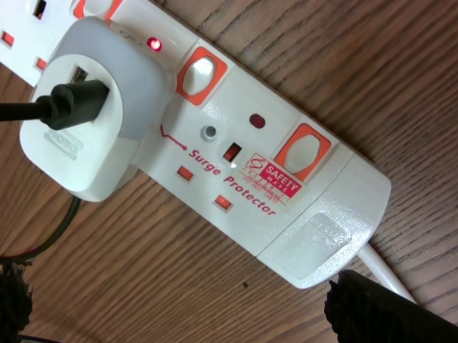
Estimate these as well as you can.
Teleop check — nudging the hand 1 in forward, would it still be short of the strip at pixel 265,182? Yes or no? yes
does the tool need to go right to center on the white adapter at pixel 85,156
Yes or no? no
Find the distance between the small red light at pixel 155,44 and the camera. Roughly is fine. It's roughly 5 in from the lens.
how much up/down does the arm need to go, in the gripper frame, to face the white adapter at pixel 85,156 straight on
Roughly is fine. Nudge it 1 in up.
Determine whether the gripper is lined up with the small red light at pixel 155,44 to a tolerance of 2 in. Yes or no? no
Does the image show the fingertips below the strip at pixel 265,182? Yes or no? Yes.
